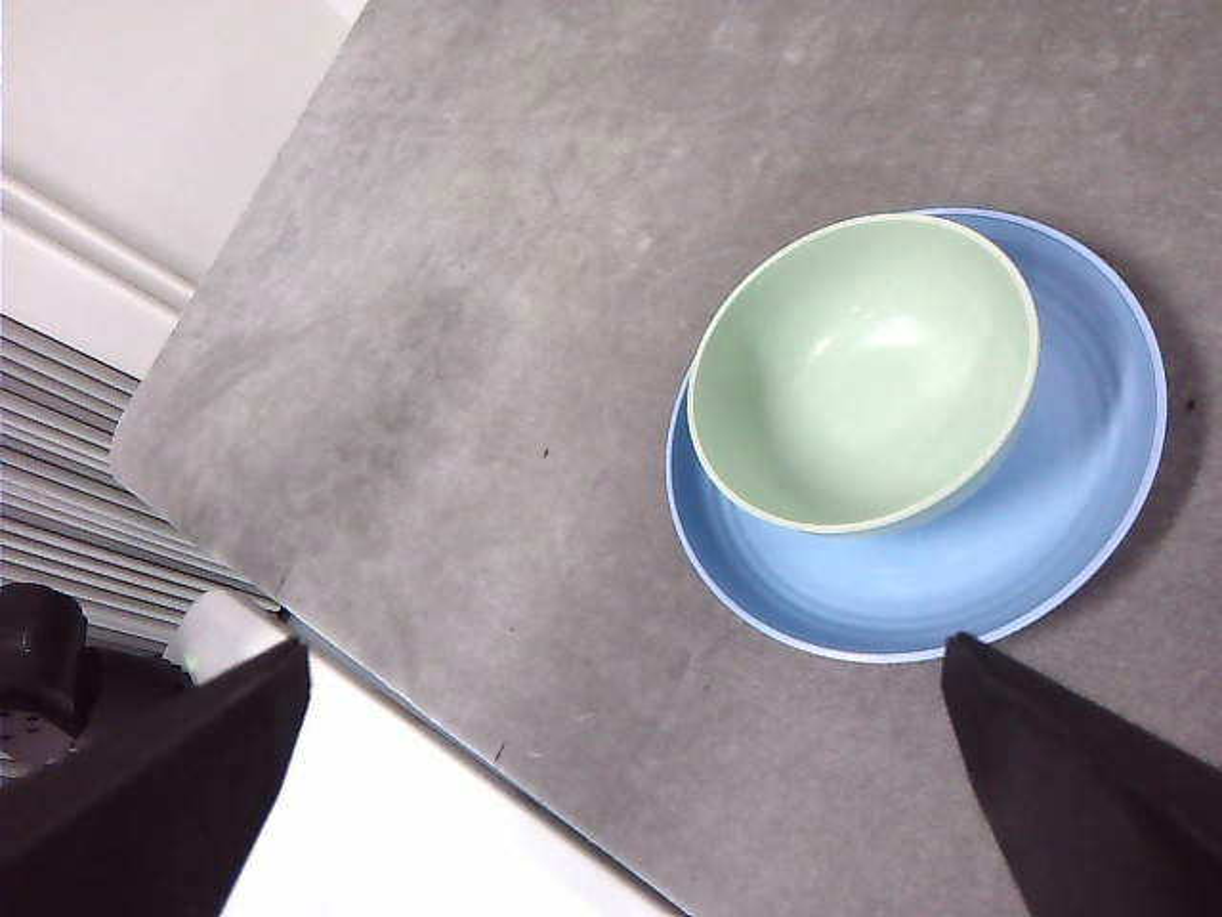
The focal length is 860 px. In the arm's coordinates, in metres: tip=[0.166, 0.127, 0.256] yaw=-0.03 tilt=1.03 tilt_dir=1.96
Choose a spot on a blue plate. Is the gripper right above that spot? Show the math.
Blue plate: pixel (986, 568)
Going straight down, the gripper lands at: (1016, 841)
Error right in the image ≈ 0.011 m (measured in the arm's xy plane; from this camera angle, the point appears left of the landing spot)
Error up in the image ≈ 0.093 m
Image right, in the arm's axes = (cos(yaw), sin(yaw)) = (cos(-0.03), sin(-0.03)) = (1.000, -0.030)
Image up, in the arm's axes = (-sin(yaw), cos(yaw)) = (0.030, 1.000)
Move = error right × image right + error up × image up = 0.011 × (1.000, -0.030) + 0.093 × (0.030, 1.000) = (0.014, 0.093) m
New position = tip + move = (0.166, 0.127) + (0.014, 0.093) = (0.180, 0.220) m
Distance to move = √(0.014² + 0.093²) = 0.094 m
Lined up (within 0.02 m)? 0.094 ≥ 0.02, so no
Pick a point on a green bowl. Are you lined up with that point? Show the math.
Green bowl: pixel (863, 371)
Going straight down, the gripper lands at: (1016, 841)
Error right in the image ≈ -0.020 m
Error up in the image ≈ 0.193 m
Image right, in the arm's axes = (cos(yaw), sin(yaw)) = (cos(-0.03), sin(-0.03)) = (1.000, -0.030)
Image up, in the arm's axes = (-sin(yaw), cos(yaw)) = (0.030, 1.000)
Move = error right × image right + error up × image up = -0.020 × (1.000, -0.030) + 0.193 × (0.030, 1.000) = (-0.014, 0.194) m
New position = tip + move = (0.166, 0.127) + (-0.014, 0.194) = (0.152, 0.321) m
Distance to move = √((-0.014)² + 0.194²) = 0.195 m
Lined up (within 0.02 m)? 0.195 ≥ 0.02, so no
